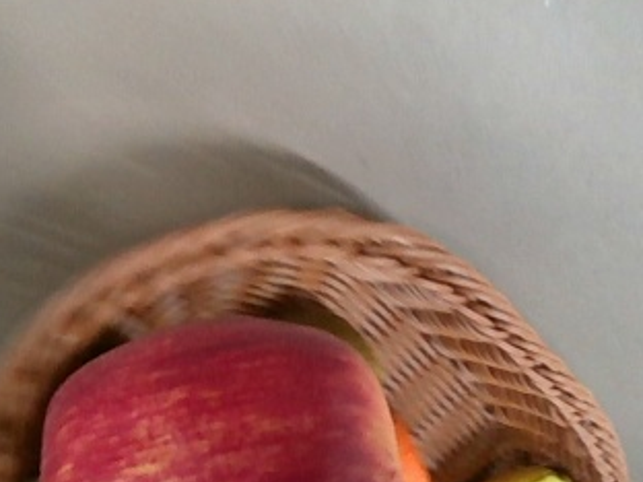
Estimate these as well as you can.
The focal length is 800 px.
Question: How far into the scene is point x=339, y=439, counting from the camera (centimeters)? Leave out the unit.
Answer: 12.6

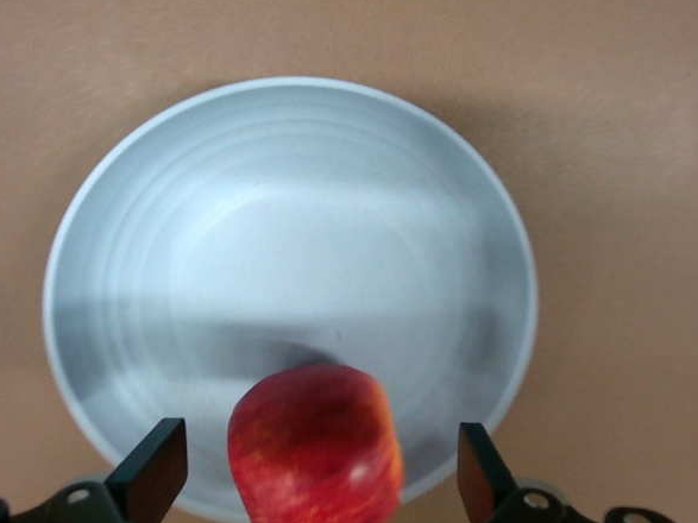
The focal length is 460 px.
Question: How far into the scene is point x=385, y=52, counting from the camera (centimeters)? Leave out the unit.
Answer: 18.6

